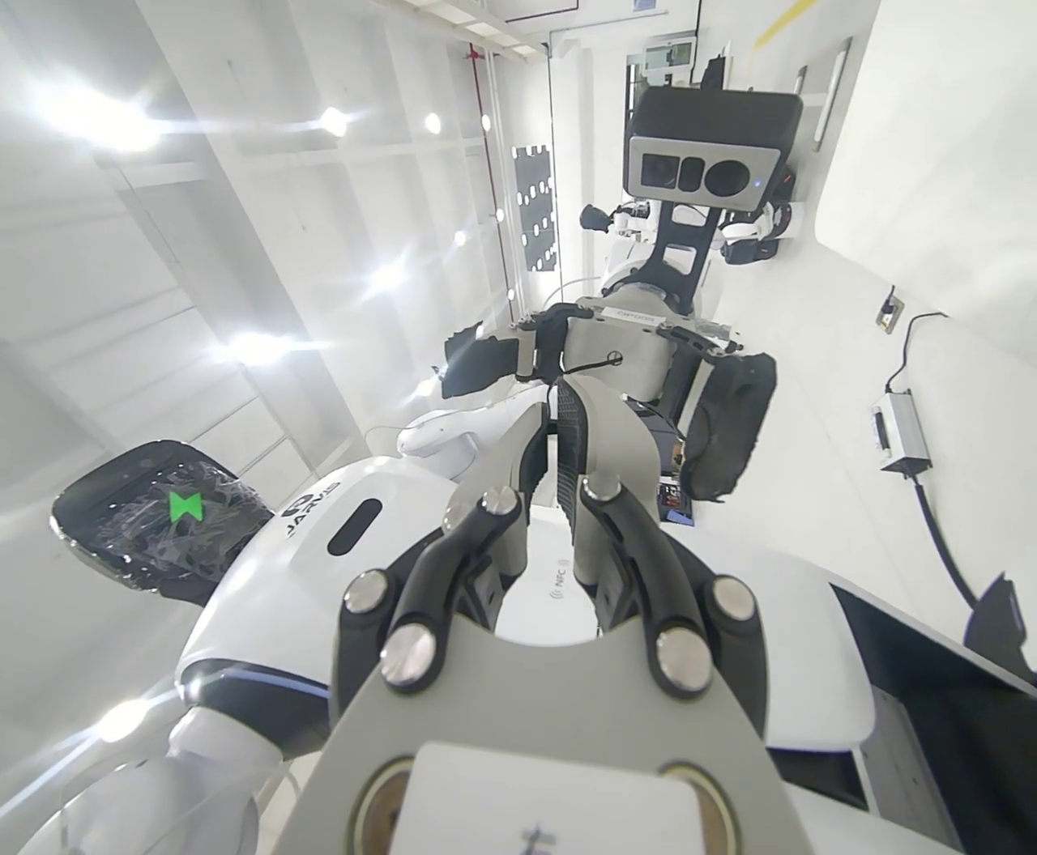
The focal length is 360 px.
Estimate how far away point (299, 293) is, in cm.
428.2
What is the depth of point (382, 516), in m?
0.409
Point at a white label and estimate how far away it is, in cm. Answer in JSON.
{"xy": [470, 800], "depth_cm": 4.7}
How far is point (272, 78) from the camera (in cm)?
393.1
